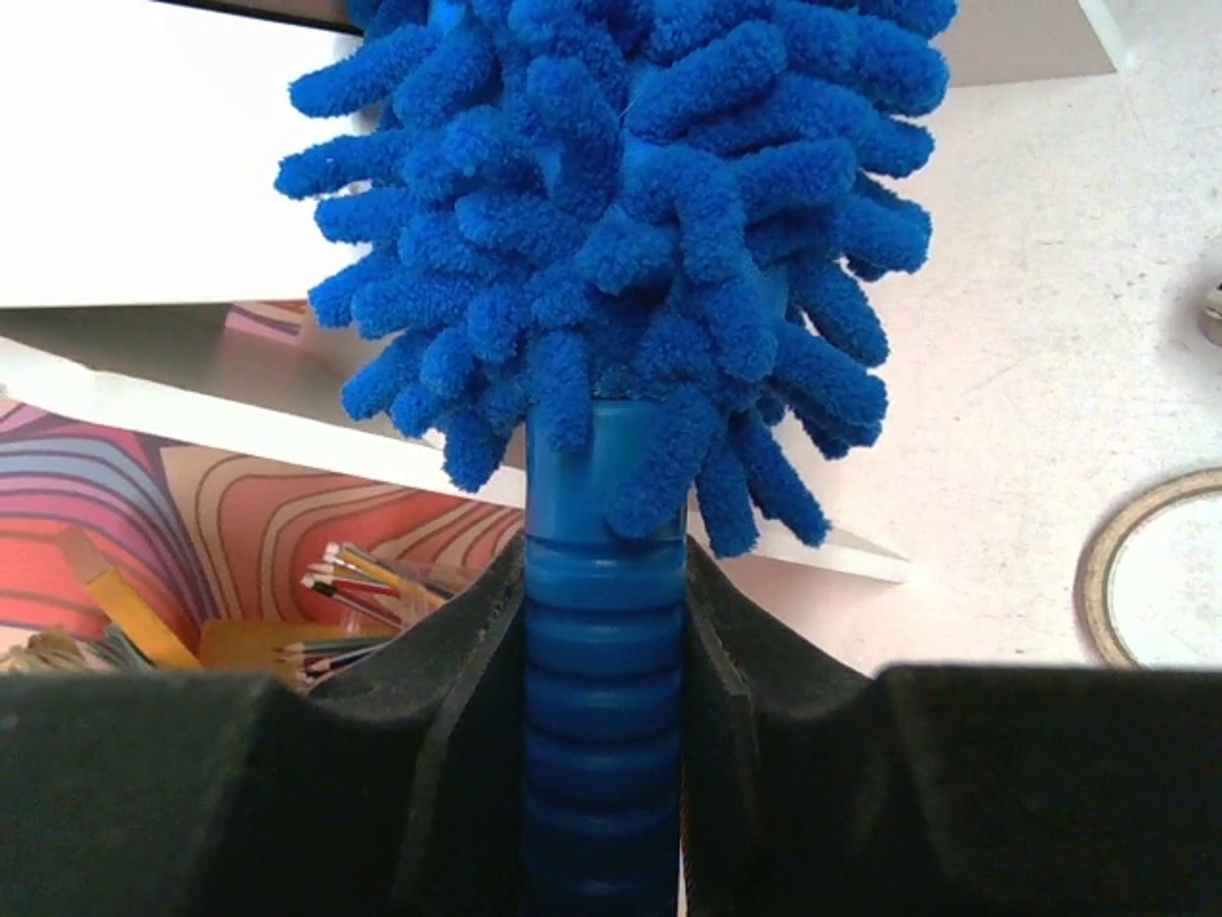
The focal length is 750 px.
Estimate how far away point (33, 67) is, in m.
0.100
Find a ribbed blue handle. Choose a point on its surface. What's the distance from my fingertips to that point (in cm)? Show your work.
Where the fingertips would meet: pixel (602, 548), depth ≈ 14.9 cm
Ribbed blue handle: pixel (604, 593), depth ≈ 10.0 cm
Ahead = object depth - fingertip depth = 10.0 - 14.9 = -4.9 cm
Right of the fingertips ≈ 0.1 cm
Down from the fingertips ≈ 0.0 cm
Total distance = √(ahead² + right² + down²) = √((-4.9)² + 0.1² + 0.0²) = 4.9 cm
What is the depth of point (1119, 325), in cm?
30.4
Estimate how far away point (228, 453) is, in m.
0.503
